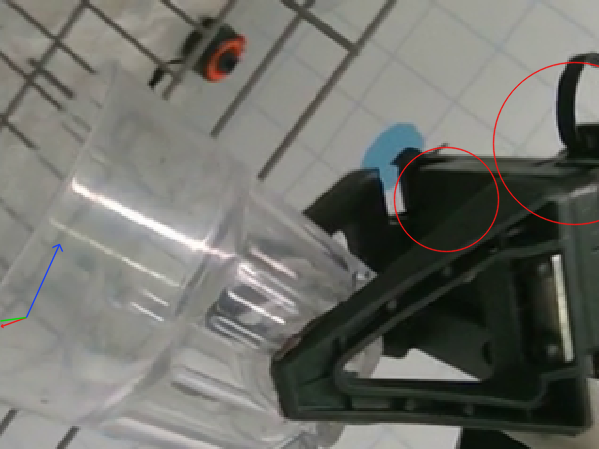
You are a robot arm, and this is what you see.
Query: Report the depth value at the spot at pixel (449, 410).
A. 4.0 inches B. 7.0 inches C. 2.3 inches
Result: B
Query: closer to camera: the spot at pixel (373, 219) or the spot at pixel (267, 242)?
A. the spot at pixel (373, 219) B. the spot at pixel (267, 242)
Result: B
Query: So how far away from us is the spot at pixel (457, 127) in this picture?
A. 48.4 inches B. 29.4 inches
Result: B
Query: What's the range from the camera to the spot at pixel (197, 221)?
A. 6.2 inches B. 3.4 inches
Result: A
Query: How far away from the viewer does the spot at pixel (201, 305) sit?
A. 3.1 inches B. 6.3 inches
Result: B
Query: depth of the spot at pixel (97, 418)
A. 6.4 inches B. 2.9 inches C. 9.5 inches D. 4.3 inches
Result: A
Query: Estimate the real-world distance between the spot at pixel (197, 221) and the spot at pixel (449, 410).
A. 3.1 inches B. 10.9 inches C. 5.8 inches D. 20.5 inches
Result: A
